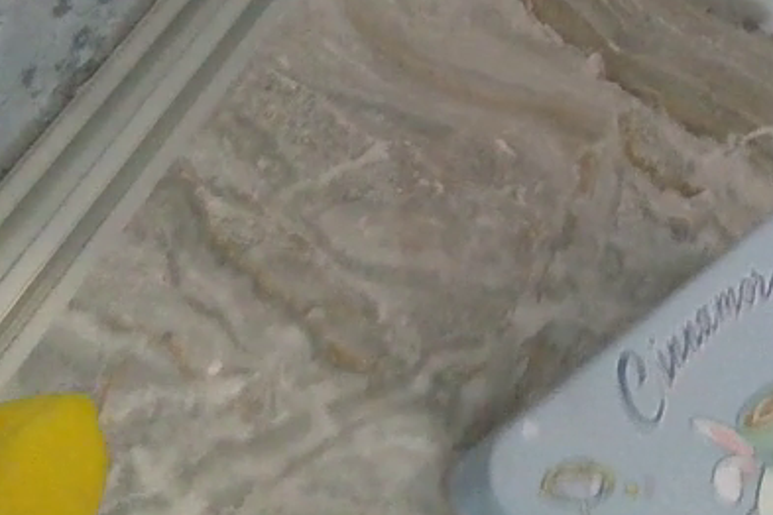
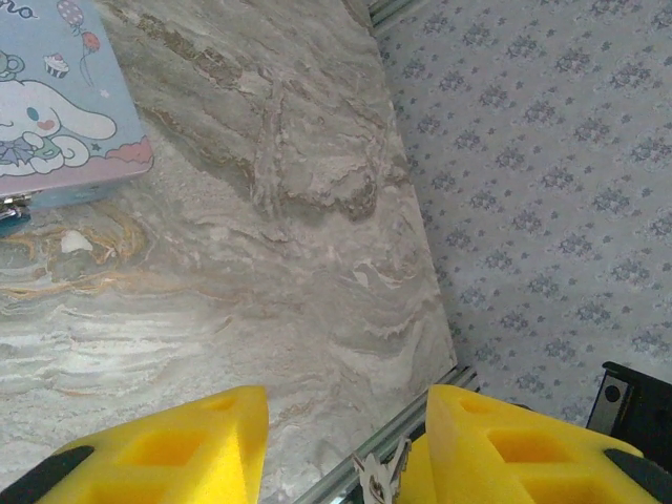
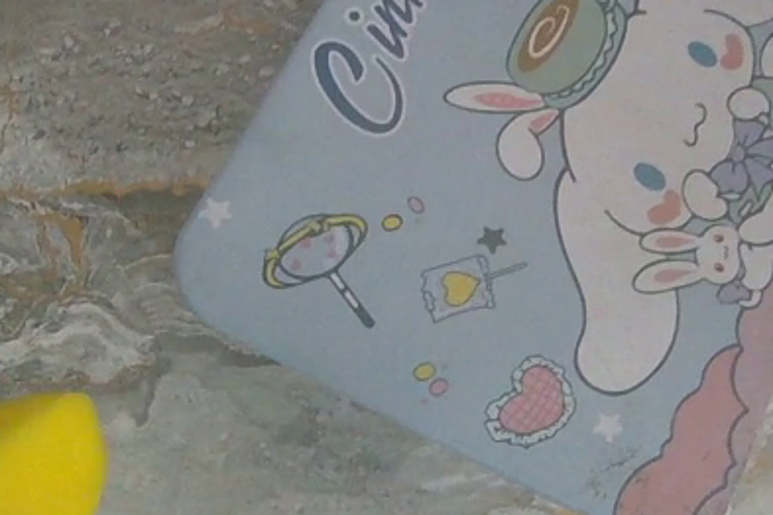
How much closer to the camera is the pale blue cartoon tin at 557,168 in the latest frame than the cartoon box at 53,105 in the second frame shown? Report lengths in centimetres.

8.4cm

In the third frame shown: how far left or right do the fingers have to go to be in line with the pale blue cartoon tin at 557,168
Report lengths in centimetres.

Right by 1.7cm

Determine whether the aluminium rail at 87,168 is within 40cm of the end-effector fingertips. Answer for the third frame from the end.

Yes

